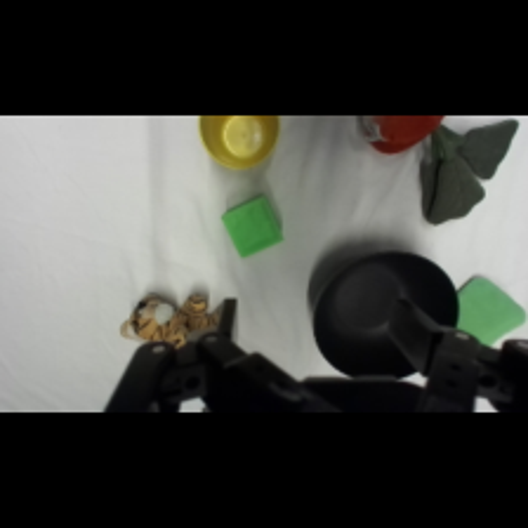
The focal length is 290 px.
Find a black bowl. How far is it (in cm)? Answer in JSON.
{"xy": [350, 312], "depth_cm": 40.5}
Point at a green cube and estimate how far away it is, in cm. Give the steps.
Location: (251, 227)
Opposite edges: (231, 237), (275, 215)
Size in the image = sqrt((275 - 231)**2 + (237 - 215)**2) = 49 px
Actual size ~ 5.7 cm
Depth = focal length * actual size / size in the image = 290 * 5.7 / 49 = 33.7 cm
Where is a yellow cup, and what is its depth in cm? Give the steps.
Location: (234, 142)
Opposite edges: (203, 142), (274, 142)
Size in the image = 274 - 203 = 71 px
Actual size ~ 8.4 cm
Depth = focal length * actual size / size in the image = 290 * 8.4 / 71 = 34.3 cm
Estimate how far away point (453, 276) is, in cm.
39.4
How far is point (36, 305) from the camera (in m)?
0.417
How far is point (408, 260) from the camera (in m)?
0.338
